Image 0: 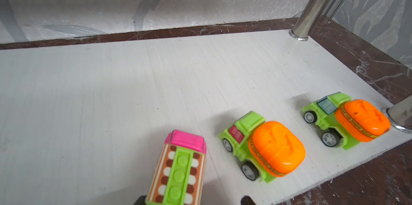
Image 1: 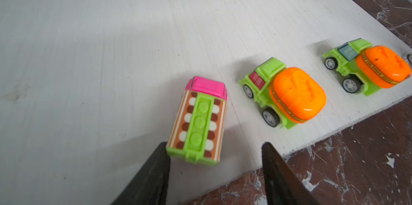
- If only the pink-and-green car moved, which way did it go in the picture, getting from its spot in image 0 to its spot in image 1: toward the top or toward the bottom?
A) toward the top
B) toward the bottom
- A
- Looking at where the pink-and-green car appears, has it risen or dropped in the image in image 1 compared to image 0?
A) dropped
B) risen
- B
